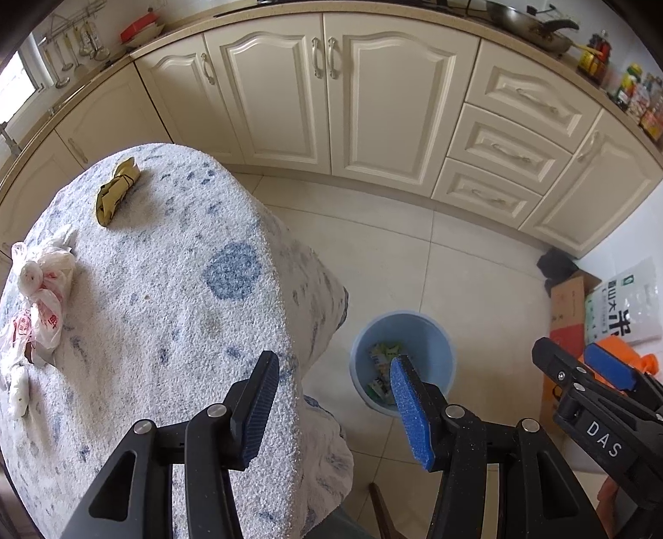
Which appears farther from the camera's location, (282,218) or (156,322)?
(282,218)

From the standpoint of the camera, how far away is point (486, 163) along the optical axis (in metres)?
0.714

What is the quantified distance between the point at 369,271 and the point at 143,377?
832 millimetres

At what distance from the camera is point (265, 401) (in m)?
0.088

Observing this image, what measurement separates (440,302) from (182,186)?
85.2 cm

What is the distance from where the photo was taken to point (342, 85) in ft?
2.140

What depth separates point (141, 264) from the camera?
16.0 centimetres

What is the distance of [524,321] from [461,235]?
1.395ft

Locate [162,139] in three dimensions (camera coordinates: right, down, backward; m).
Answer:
(-0.771, -0.618, -0.945)

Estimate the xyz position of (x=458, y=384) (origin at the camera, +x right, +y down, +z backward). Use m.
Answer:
(0.411, 0.361, -0.730)

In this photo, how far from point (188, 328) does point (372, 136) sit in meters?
0.841

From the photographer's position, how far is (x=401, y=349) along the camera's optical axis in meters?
0.753

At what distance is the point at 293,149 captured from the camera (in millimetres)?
945

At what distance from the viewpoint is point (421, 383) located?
0.088 metres

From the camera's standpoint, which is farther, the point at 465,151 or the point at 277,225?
the point at 465,151

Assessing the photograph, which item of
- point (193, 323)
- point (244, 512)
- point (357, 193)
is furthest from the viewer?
point (357, 193)

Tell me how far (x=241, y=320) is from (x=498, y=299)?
0.981m

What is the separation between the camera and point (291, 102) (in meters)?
0.752

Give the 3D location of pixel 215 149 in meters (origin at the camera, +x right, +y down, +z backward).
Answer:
(-0.516, -0.549, -1.031)

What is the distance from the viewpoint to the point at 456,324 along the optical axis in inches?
32.27

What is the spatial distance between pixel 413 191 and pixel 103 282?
39.02 inches

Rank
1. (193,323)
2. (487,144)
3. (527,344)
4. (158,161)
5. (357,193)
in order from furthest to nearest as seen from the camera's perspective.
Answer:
(357,193) > (527,344) > (487,144) > (158,161) > (193,323)
